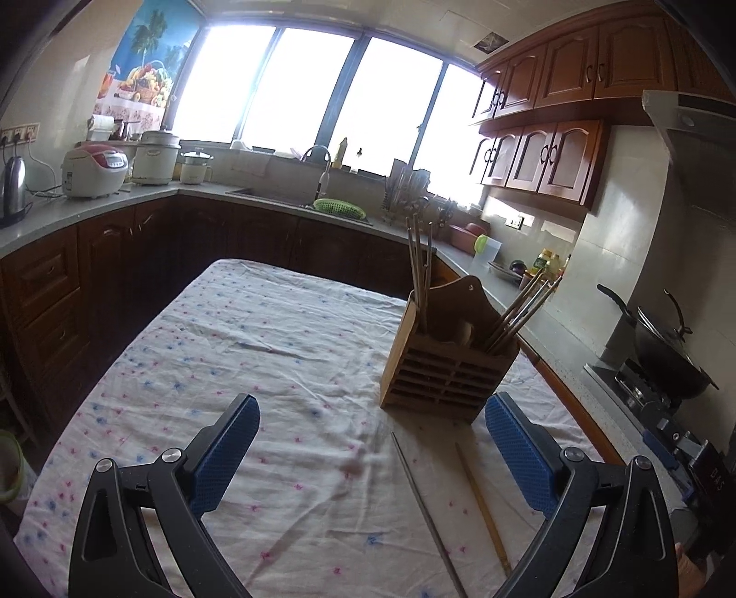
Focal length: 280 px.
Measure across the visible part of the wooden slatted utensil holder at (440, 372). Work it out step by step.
Actual span ≈ 18.8 cm
Edges: (432, 414), (479, 280)
Span in pixels = √((479 − 432)² + (414 − 280)²) = 142 px
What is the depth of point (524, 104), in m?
0.99
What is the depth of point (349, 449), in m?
0.28
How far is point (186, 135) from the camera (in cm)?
150.1
